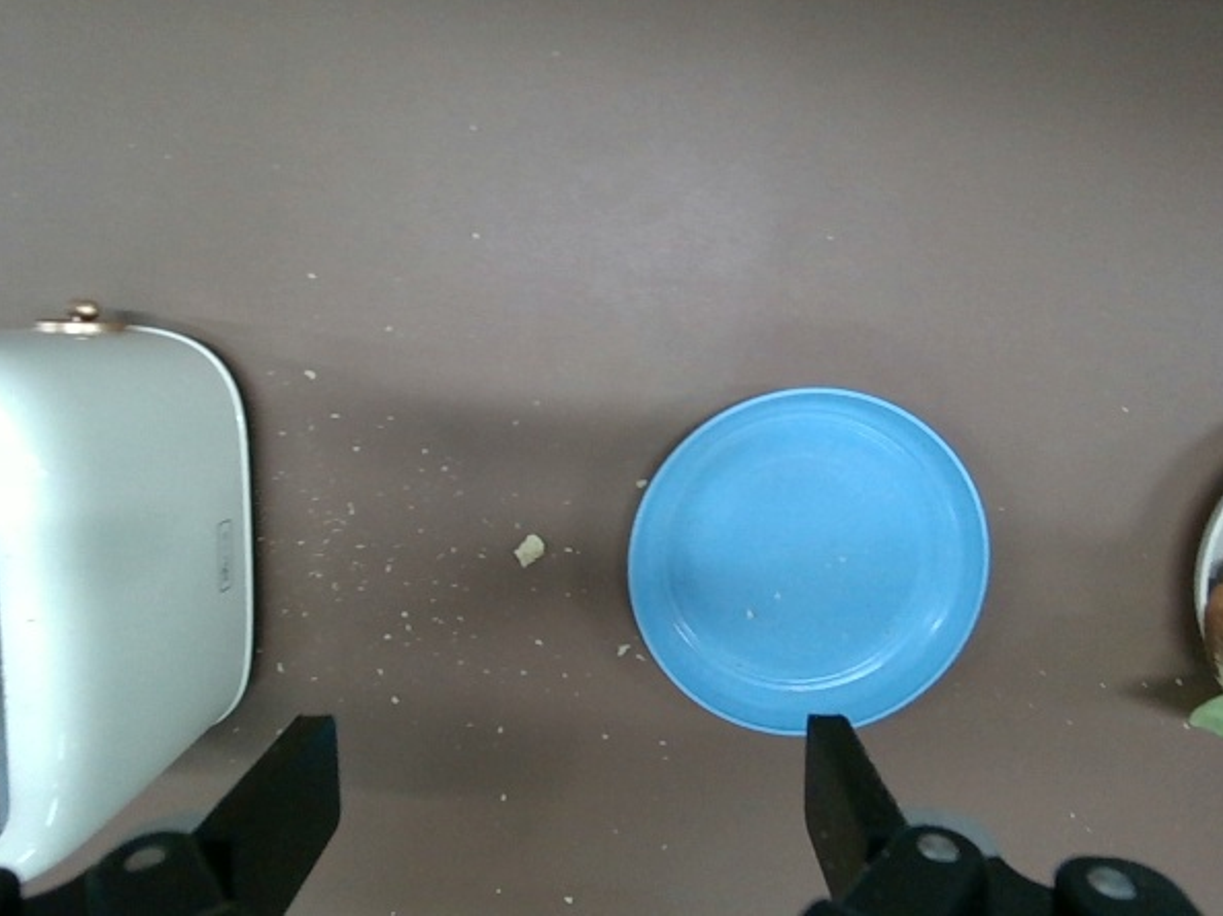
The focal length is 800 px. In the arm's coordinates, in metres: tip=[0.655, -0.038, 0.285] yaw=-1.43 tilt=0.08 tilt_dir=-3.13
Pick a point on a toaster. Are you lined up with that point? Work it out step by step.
Toaster: pixel (103, 431)
Where the gripper would land: (611, 455)
Gap right in the picture: about -0.204 m
Gap up in the picture: about 0.039 m
Picture right, in the arm's axes = (cos(yaw), sin(yaw)) = (cos(-1.43), sin(-1.43)) = (0.140, -0.990)
Picture up, in the arm's axes = (-sin(yaw), cos(yaw)) = (0.990, 0.140)
Move = gap right * picture right + gap up * picture up = -0.204 * (0.140, -0.990) + 0.039 * (0.990, 0.140) = (0.010, 0.207) m
Target = tip + move = (0.655, -0.038) + (0.010, 0.207) = (0.665, 0.169) m
Length of the move = sqrt(0.010^2 + 0.207^2) = 0.207 m
Lined up (within 0.02 m)? 0.207 >= 0.02, so no
